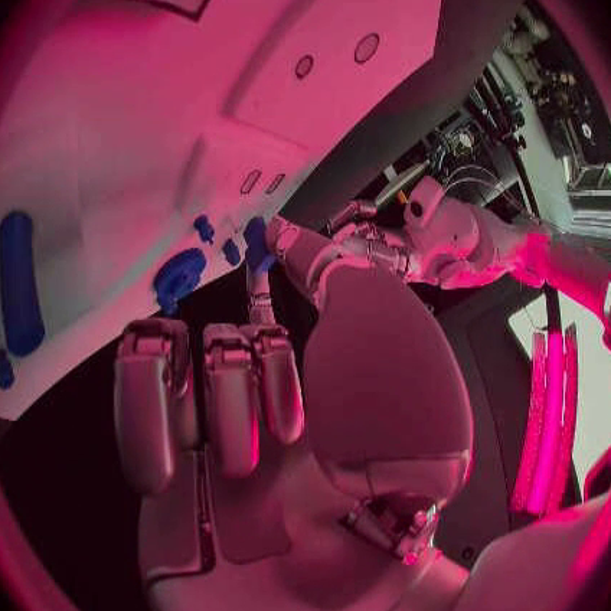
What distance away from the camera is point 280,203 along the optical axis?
0.813 ft

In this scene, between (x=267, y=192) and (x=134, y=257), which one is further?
(x=267, y=192)

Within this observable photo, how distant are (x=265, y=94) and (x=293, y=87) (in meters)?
0.019

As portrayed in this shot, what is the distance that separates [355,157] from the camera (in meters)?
0.275

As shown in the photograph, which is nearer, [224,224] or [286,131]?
[286,131]

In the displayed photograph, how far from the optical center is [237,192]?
0.143m

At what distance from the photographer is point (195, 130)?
0.077 metres

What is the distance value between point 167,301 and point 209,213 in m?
0.100

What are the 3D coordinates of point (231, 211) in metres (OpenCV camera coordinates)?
(-0.072, -0.074, 0.173)

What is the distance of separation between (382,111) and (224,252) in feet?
0.810

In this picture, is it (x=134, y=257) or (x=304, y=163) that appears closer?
(x=134, y=257)

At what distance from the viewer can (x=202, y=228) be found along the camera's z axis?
0.478 feet

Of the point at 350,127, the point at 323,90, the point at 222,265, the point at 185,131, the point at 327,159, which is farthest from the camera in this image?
the point at 222,265

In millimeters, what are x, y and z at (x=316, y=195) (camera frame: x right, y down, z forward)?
(19, -156, 322)

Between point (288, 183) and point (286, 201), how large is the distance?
0.171ft

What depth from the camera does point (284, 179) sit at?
180mm

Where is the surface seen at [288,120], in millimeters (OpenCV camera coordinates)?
(-11, -101, 109)

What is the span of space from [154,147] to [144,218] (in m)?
0.045

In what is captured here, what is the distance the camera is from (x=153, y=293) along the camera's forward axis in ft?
0.570

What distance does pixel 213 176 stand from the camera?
0.108 m

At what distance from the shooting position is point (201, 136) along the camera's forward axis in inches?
3.24

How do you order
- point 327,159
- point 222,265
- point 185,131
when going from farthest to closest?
point 222,265, point 327,159, point 185,131

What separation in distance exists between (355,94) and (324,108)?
0.110 ft
